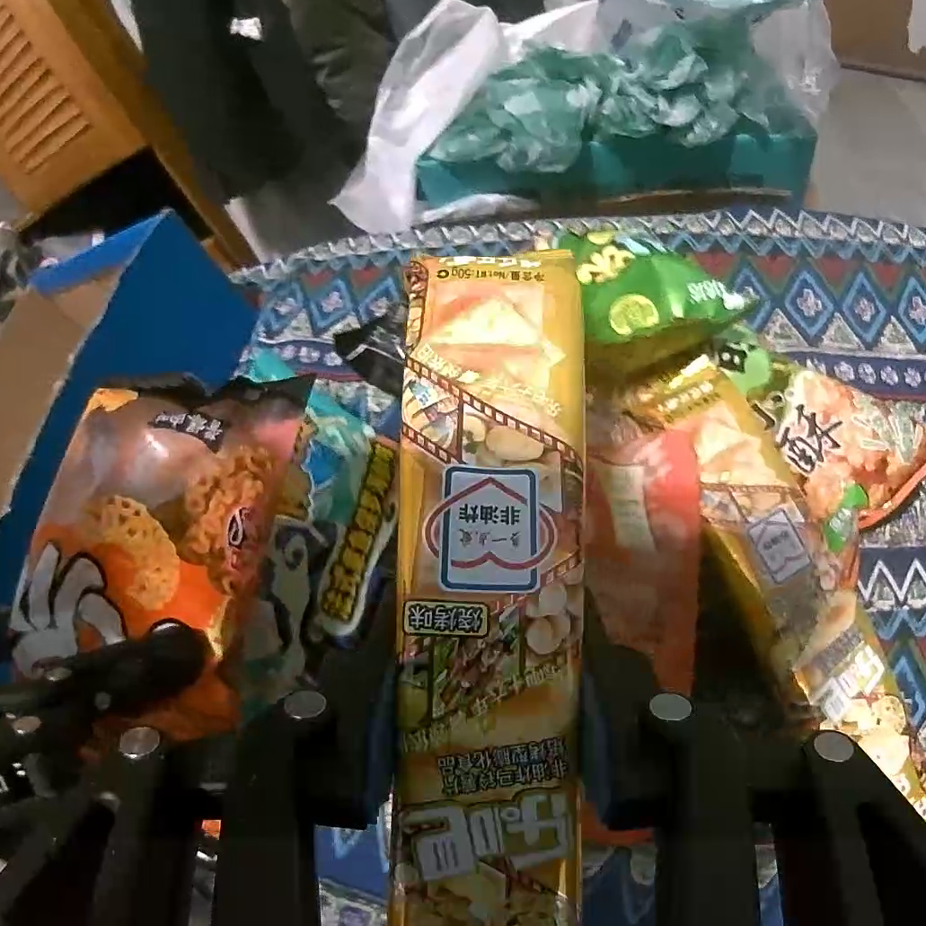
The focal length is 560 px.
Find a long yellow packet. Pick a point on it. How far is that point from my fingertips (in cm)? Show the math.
Where the fingertips would meet: at (492, 616), depth ≈ 12.9 cm
Long yellow packet: at (502, 383), depth ≈ 11.1 cm
Ahead = object depth - fingertip depth = 11.1 - 12.9 = -1.8 cm
Right of the fingertips ≈ 0.2 cm
Down from the fingertips ≈ -5.3 cm
Distance = √(ahead² + right² + down²) = √((-1.8)² + 0.2² + (-5.3)²) = 5.6 cm
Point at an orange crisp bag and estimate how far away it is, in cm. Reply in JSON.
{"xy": [158, 512], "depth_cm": 14.3}
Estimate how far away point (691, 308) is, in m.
0.19
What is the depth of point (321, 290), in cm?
34.3
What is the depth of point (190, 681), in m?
0.13
